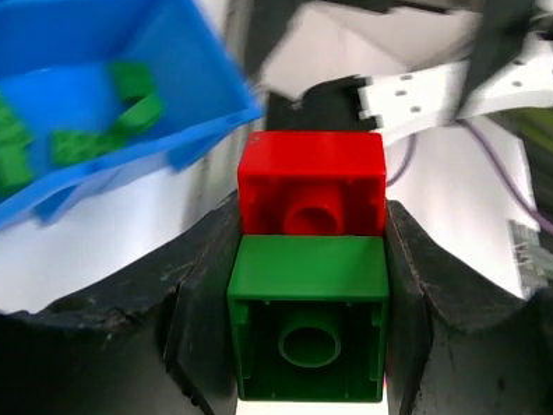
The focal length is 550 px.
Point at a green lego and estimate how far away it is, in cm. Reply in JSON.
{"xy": [10, 162], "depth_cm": 41.7}
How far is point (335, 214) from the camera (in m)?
0.119
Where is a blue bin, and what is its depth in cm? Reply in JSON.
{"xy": [45, 39], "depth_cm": 46.0}
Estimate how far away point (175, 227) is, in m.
0.515
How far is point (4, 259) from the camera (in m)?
0.416
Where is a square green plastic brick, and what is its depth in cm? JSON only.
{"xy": [307, 298], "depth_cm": 10.5}
